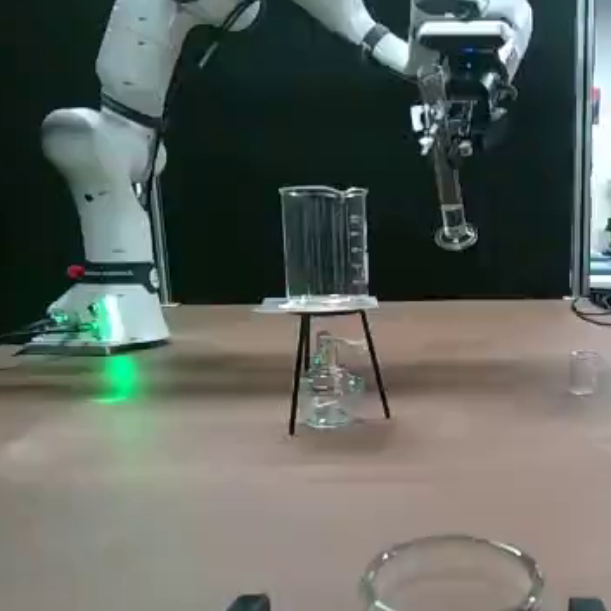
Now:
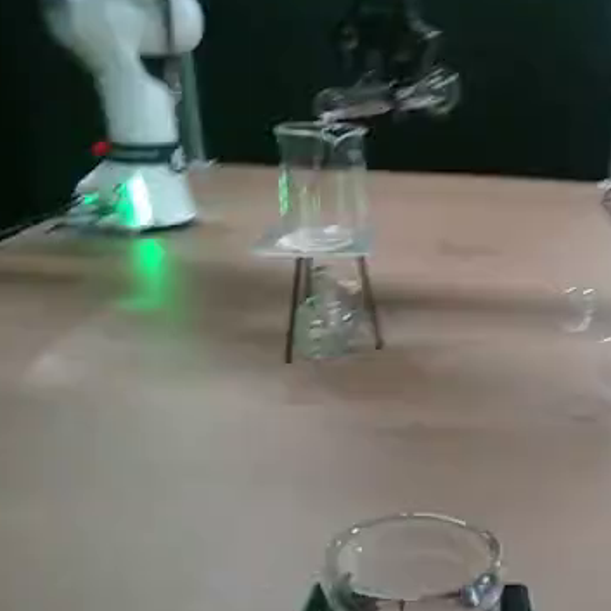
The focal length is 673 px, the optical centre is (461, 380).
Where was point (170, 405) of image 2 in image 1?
[167, 474]
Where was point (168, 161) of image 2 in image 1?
[145, 279]
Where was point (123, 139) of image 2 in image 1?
[103, 259]
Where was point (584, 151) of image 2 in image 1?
[545, 275]
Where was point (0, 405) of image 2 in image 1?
out of view
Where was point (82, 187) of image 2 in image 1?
[53, 309]
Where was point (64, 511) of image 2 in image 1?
[54, 570]
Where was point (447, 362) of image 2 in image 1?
[462, 423]
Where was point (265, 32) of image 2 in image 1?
[233, 179]
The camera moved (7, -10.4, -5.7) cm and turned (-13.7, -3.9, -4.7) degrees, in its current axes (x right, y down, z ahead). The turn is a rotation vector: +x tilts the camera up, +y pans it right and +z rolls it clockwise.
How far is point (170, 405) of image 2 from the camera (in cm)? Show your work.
Match in image 1: (167, 474)
Lens distortion: small
Without the rotation = (167, 474) rotated by (13.7, 3.9, 4.7) degrees = (220, 290)
Shift in y = 290 − 405 = -115 px
Pixels from centre = 290 − 380 = -90 px
Depth = (focal length × move down − pixels from centre × move ahead) / shift = (673 × (-10.4) − (-90) × (-5.7)) / (-115) = (-6999.2 − 513) / (-115) = -7512.2 / (-115) = 65.3 cm
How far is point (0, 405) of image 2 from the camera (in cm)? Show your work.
Match in image 1: out of view, so can't triangulate
Depth ≈ 63.7 cm
